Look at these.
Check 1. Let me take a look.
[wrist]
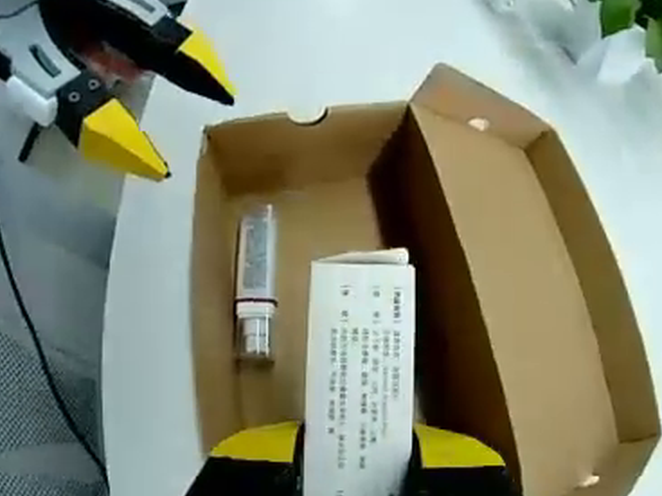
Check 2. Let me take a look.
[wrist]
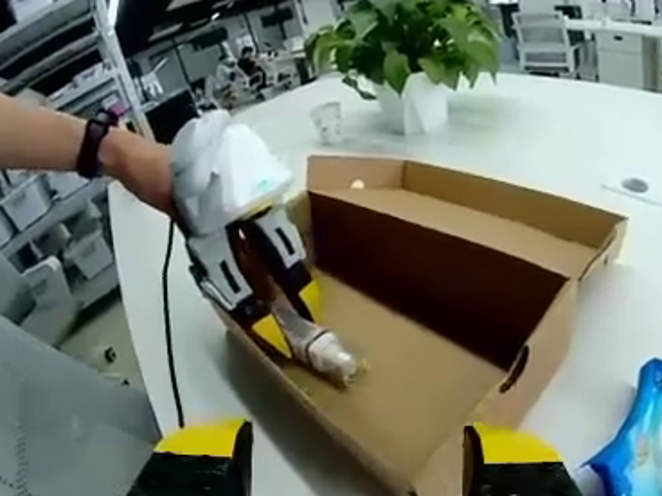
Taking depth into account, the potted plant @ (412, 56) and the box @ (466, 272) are 50cm apart.
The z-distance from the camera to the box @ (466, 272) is 27cm.
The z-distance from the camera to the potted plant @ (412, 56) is 61cm.
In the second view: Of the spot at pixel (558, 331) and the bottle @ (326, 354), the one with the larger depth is the bottle @ (326, 354).
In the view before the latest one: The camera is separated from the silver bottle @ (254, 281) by 26cm.
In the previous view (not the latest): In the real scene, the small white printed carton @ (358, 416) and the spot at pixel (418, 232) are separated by 20cm, point to point.
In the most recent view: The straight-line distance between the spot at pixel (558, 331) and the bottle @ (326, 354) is 17cm.
